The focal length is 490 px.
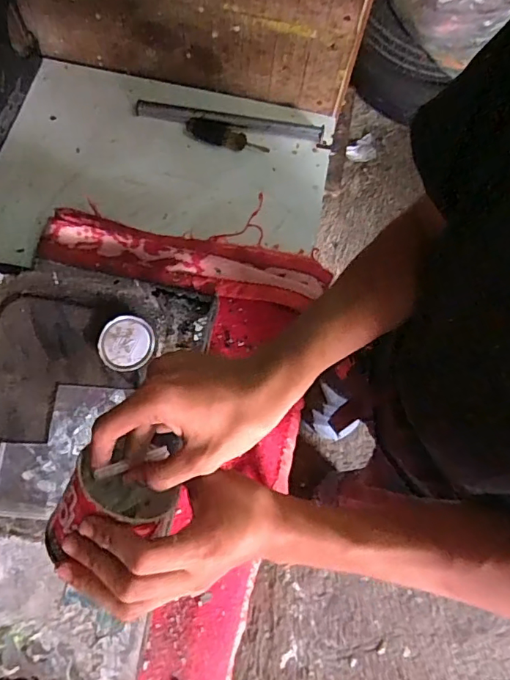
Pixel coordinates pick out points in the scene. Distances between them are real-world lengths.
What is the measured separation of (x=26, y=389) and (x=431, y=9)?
1.309 m

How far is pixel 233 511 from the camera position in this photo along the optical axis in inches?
13.88

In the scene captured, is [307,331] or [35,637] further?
[35,637]

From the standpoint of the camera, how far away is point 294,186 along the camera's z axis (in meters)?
0.824

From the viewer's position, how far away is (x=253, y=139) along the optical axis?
823 millimetres

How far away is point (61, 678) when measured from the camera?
1.851ft

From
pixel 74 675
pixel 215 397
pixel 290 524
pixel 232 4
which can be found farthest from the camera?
pixel 232 4

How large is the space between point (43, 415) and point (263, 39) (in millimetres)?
649

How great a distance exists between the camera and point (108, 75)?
2.782 feet

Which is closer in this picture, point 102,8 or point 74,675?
point 74,675

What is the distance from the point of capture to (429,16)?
1201 mm

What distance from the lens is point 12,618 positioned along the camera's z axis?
57.4 cm

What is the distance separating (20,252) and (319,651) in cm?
113.8

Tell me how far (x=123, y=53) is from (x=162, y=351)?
54.7 cm

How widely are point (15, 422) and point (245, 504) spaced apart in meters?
0.392

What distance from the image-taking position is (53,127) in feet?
2.652

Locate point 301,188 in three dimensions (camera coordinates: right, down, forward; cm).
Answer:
(8.0, -26.7, 82.4)

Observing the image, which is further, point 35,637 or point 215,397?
point 35,637

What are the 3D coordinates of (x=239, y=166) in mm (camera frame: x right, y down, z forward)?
(-28, -304, 820)

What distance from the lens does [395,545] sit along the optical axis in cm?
38.0

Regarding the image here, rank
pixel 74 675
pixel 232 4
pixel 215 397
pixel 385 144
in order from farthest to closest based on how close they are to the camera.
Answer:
pixel 385 144 > pixel 232 4 > pixel 74 675 > pixel 215 397

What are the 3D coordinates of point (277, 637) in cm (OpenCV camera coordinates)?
(5.1, 69.8, 126.8)

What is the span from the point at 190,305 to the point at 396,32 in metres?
1.127
